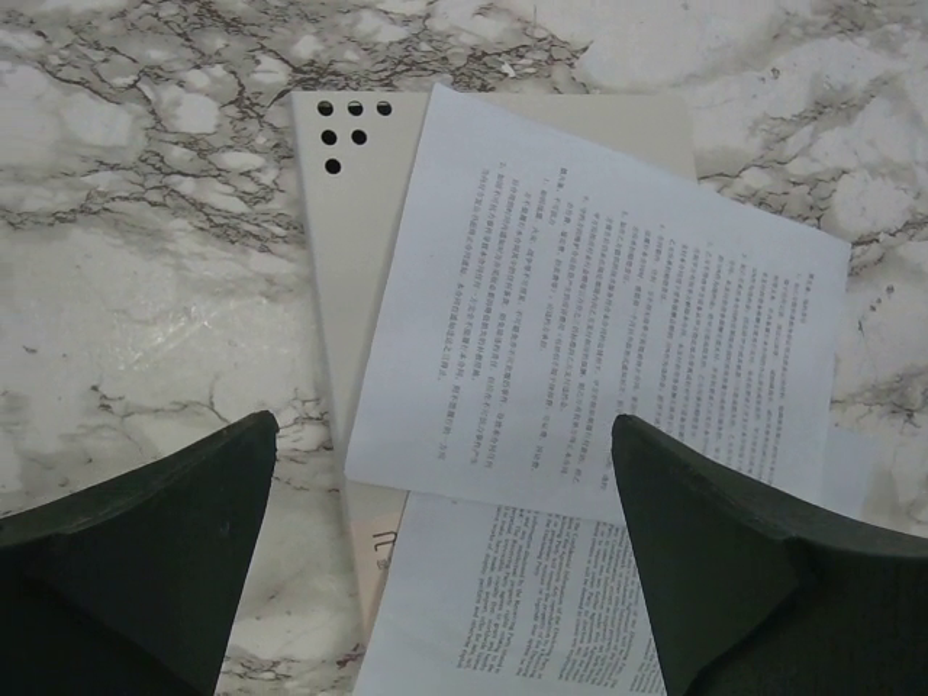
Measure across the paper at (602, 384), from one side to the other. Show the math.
Physical span ≈ 21.1 cm
Edges: (572, 515), (653, 166)
Span in pixels = √((653 − 572)² + (515 − 166)²) = 358 px
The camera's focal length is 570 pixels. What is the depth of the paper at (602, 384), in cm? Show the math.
Depth = focal length × physical span ÷ span in pixels = 570 × 21.1 ÷ 358 = 33.6 cm
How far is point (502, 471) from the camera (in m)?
0.301
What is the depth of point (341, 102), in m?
0.287
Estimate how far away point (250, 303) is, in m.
0.290
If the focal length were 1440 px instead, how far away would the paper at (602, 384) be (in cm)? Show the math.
Depth = focal length × physical span ÷ span in pixels = 1440 × 21.1 ÷ 358 = 84.9 cm
